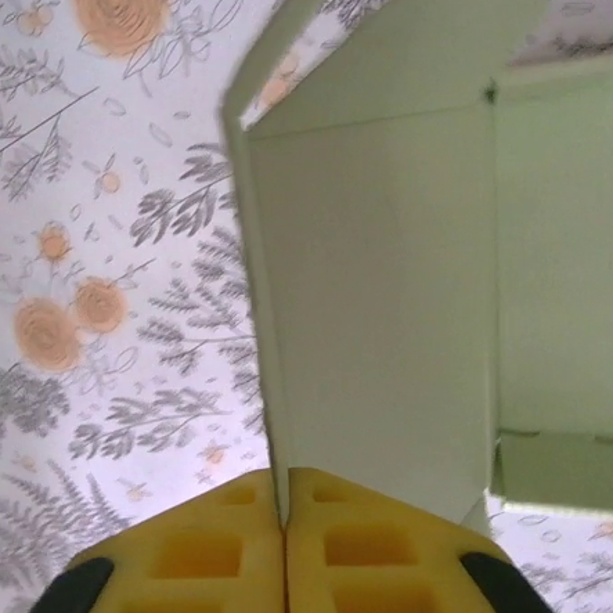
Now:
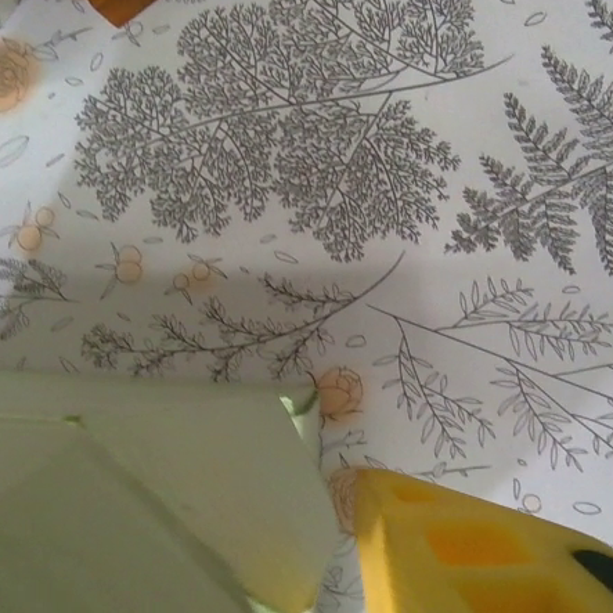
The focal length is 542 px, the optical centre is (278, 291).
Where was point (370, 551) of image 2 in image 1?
on the gripper
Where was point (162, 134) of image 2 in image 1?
out of view
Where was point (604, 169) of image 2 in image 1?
out of view
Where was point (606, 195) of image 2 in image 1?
out of view
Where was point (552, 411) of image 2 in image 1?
out of view
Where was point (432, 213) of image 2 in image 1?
out of view
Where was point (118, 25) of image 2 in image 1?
out of view
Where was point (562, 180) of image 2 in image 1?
out of view
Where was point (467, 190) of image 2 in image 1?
out of view
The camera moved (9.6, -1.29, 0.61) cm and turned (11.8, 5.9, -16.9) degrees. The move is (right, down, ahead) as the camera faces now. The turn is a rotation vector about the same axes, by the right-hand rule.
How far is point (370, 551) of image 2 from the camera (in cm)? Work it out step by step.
In image 1: it moves with the camera, so can't triangulate
Depth by eye ~ 8.4 cm
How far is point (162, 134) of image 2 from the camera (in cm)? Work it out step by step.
In image 1: out of view, so can't triangulate
Depth by eye ~ 20.6 cm
